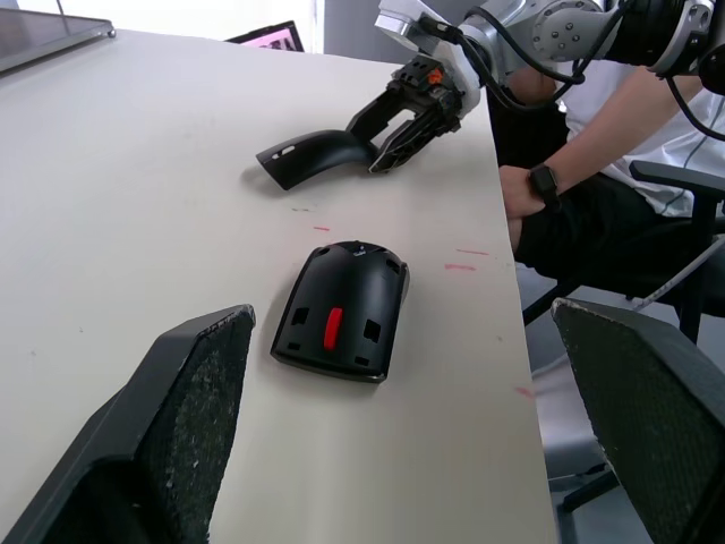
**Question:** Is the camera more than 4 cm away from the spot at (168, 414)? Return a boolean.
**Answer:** true

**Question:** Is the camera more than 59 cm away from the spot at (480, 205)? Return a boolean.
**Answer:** false

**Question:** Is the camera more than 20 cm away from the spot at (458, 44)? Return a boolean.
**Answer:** true

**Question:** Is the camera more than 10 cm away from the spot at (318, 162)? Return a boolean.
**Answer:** true

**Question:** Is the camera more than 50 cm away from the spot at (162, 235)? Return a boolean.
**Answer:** false

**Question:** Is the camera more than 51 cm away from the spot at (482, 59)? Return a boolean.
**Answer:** false

